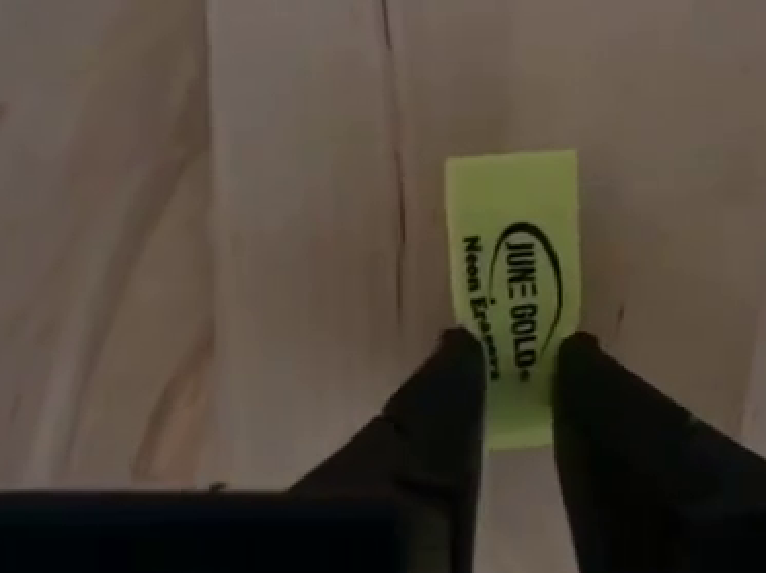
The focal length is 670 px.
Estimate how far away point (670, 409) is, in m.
0.077
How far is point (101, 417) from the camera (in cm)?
10.4
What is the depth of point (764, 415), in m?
0.118
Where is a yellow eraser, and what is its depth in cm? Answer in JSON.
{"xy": [514, 294], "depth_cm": 10.2}
